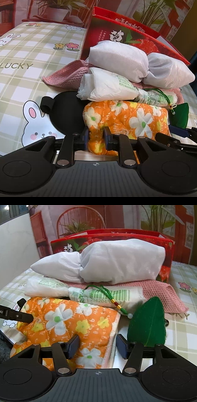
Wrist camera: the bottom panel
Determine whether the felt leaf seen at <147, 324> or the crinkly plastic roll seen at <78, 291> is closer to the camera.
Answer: The felt leaf
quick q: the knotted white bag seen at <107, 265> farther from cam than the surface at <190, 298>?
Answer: No
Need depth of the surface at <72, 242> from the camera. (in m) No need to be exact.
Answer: 0.25 metres
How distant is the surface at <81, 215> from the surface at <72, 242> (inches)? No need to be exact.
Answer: 21 inches
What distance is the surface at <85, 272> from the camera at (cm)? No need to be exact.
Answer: 20 centimetres
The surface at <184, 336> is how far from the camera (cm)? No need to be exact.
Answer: 15 centimetres
